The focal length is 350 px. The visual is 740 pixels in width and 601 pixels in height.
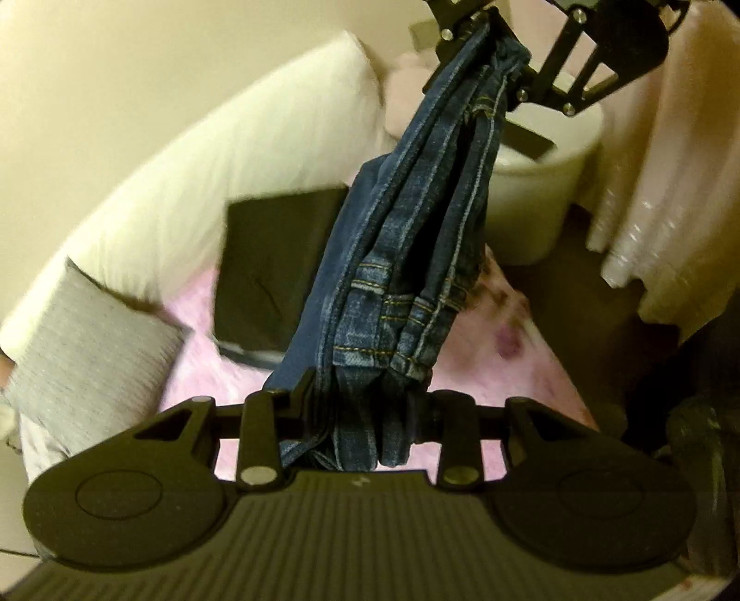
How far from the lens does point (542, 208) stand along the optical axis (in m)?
0.778

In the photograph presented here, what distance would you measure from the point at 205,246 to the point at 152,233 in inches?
5.30

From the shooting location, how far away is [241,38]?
1.724 feet

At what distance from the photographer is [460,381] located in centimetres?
51.1

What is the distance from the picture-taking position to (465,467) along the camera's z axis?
0.212 ft

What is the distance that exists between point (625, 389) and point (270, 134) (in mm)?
1196

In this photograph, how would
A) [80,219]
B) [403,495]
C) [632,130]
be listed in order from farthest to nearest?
1. [80,219]
2. [632,130]
3. [403,495]

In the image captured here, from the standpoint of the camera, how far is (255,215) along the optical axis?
1.965ft

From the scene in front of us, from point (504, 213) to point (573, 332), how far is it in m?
0.473

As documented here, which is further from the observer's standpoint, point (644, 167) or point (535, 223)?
point (535, 223)

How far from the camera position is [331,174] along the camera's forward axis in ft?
2.419

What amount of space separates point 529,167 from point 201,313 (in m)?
0.810

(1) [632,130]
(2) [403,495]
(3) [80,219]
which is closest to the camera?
(2) [403,495]

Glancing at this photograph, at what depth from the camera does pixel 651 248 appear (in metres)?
0.674

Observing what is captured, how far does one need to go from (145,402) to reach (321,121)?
729 mm

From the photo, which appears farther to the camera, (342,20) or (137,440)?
(342,20)

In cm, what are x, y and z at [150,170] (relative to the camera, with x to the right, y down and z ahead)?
(-47.5, -28.6, 62.0)

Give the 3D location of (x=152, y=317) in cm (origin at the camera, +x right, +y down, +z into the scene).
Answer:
(-51.1, 4.3, 72.1)

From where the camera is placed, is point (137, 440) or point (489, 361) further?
point (489, 361)

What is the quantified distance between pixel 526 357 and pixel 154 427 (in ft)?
1.697

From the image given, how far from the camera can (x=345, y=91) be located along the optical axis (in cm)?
62.8

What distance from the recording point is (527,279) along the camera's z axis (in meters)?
1.068

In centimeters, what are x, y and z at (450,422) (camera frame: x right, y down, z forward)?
(2.2, 3.2, 8.4)
